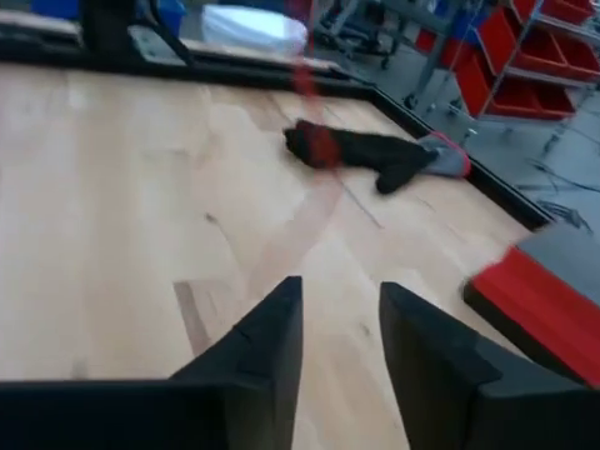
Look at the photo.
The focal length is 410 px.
> I'm trying to figure out if pixel 496,349 or pixel 438,261 is closer to the camera. Which?
I'd say pixel 496,349.
> I'm trying to figure out if pixel 550,246 or pixel 440,419 is closer to the camera. Which?
I'd say pixel 440,419.
> I'm trying to figure out if pixel 21,123 or pixel 63,60 is closer to the camera. Which?
I'd say pixel 21,123.
> How far is pixel 155,159 from pixel 63,60, in cm? Roughly is fine.
Around 20 centimeters.
> Depth to pixel 155,159, please. Use cm. Roughly is fine.
It's about 34 centimeters away.
> dist pixel 550,246 to pixel 21,123, in cm? Roughly is fine.
roughly 41 centimeters
